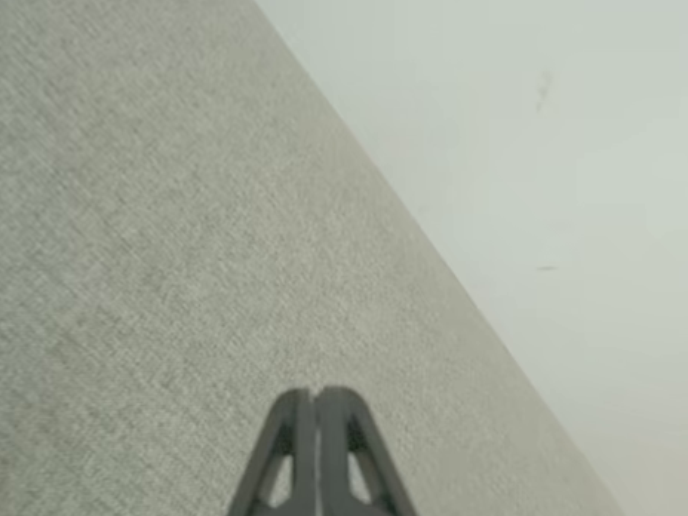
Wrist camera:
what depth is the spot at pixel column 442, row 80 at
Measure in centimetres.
64 centimetres
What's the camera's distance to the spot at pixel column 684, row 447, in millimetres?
818 millimetres
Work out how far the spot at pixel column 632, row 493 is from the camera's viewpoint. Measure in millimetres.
864 millimetres
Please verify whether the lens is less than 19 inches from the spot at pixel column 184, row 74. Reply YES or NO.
YES
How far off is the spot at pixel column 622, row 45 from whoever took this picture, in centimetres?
61 centimetres
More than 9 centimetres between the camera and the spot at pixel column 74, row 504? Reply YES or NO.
YES
